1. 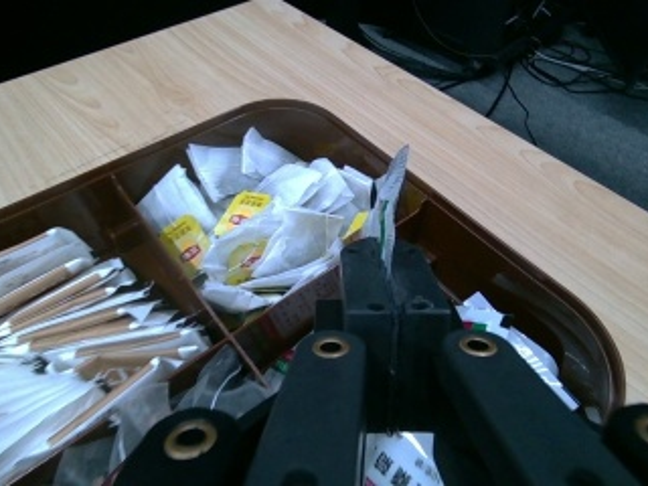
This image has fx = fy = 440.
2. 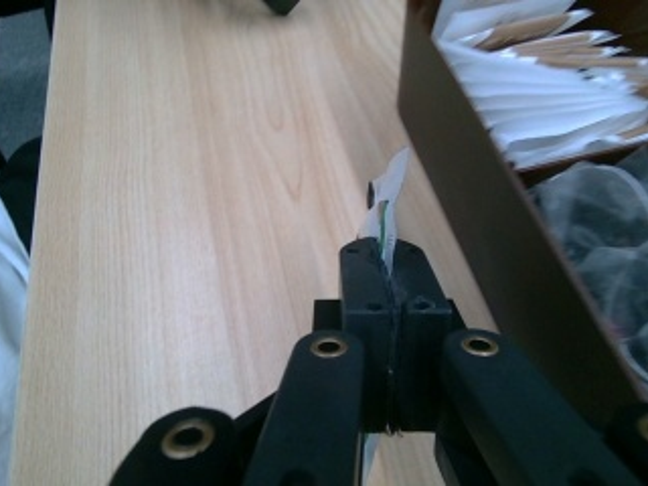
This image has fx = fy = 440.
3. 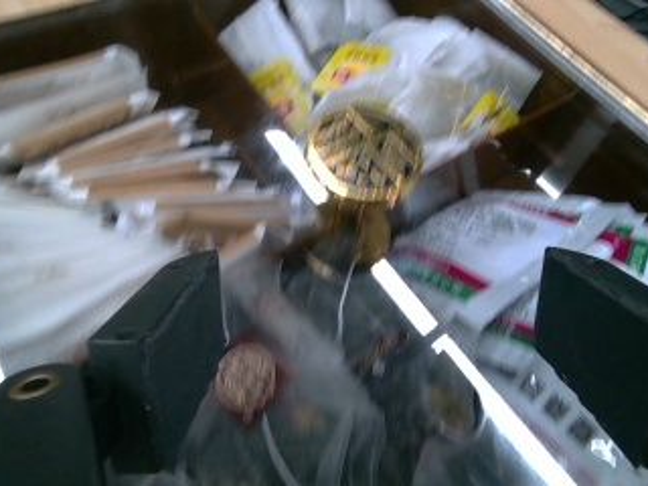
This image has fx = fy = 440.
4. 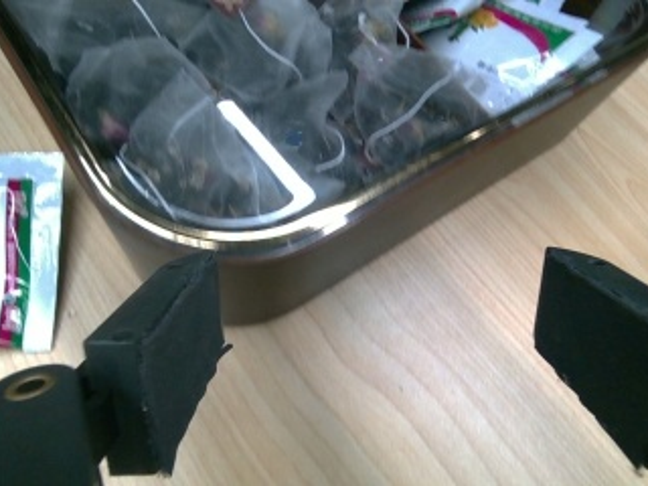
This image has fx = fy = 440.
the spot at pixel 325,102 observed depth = 6 in
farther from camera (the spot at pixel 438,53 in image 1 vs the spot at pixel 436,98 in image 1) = The spot at pixel 438,53 in image 1
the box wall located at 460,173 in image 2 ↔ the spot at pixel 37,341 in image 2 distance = 7 in
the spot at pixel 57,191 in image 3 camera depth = 6 in
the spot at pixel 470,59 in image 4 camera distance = 7 in
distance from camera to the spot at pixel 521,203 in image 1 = 12 in
